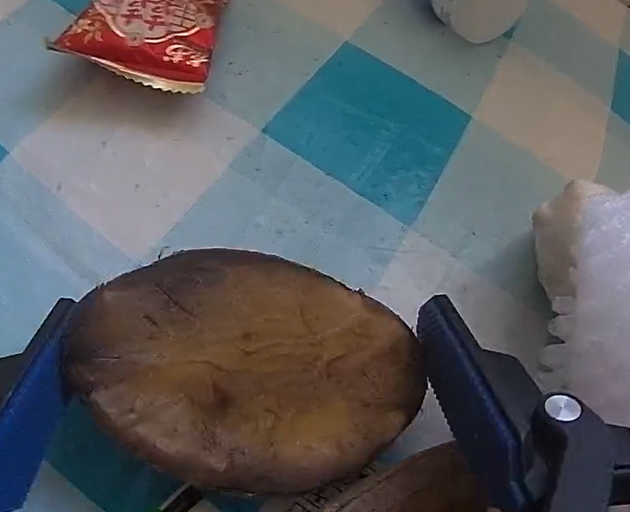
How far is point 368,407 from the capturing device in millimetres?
110

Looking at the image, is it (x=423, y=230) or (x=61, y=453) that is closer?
(x=61, y=453)

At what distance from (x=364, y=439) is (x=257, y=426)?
23 millimetres

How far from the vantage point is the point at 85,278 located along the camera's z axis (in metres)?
0.13

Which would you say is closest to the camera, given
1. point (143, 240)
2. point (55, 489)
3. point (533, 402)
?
point (533, 402)

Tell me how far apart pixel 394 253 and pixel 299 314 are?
4.7 cm

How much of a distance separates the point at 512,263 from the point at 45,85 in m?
0.16

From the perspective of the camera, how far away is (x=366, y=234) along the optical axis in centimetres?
15.1

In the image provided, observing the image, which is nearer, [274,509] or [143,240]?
[274,509]

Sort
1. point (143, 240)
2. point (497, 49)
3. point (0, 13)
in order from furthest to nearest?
point (497, 49) → point (0, 13) → point (143, 240)

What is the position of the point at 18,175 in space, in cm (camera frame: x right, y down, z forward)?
(-8.8, -2.2, 13.6)

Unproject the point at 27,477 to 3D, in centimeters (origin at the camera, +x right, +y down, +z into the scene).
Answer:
(-5.0, 4.3, 7.8)

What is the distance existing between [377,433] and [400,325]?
2.7 centimetres

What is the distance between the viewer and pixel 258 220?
5.76 inches

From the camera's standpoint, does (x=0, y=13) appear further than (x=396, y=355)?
Yes

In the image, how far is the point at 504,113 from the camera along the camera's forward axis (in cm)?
18.3

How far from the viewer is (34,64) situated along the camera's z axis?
15.2 centimetres

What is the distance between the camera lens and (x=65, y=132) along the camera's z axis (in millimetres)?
144

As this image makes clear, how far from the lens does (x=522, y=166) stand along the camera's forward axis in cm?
17.4

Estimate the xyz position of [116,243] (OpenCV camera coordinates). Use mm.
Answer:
(-54, -2, 135)

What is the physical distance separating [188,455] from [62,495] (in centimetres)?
4.3

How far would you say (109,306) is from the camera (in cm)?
10.3

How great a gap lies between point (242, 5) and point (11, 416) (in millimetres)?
166
